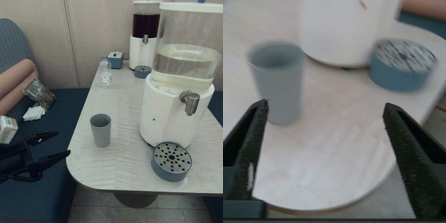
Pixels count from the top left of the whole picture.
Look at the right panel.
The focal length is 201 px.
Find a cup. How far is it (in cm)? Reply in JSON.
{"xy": [277, 82], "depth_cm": 29.7}
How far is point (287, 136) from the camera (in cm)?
33.9
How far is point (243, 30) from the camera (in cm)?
70.2
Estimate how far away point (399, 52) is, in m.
0.42
